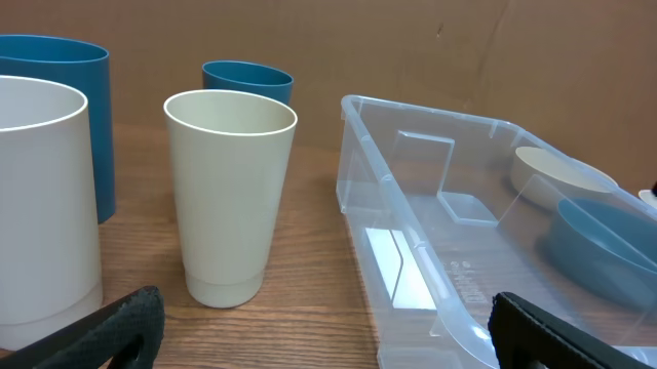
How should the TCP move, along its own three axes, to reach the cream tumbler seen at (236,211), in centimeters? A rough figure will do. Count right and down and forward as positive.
(-6, 4, 13)

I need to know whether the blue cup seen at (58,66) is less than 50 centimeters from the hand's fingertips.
Yes

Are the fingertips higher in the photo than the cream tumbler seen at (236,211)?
No

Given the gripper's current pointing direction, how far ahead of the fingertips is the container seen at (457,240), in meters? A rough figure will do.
0.29

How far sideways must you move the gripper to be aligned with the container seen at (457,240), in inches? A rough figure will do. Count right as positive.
7

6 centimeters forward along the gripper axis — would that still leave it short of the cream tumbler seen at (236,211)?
Yes

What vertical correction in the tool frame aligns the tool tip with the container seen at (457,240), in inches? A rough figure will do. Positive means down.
7

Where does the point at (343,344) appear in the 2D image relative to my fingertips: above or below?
Below

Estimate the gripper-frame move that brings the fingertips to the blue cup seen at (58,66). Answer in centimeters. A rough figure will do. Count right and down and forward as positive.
(-21, -4, 20)

